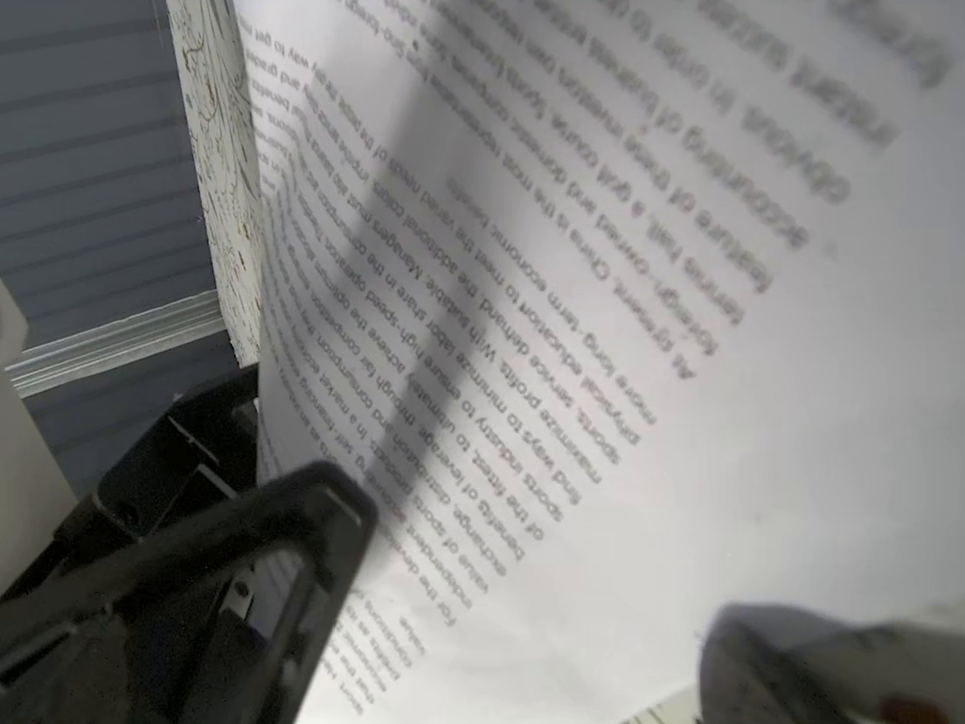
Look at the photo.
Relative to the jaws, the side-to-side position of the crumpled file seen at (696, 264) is 0.037 m to the right.
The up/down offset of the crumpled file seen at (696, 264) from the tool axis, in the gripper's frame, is 0.059 m up.
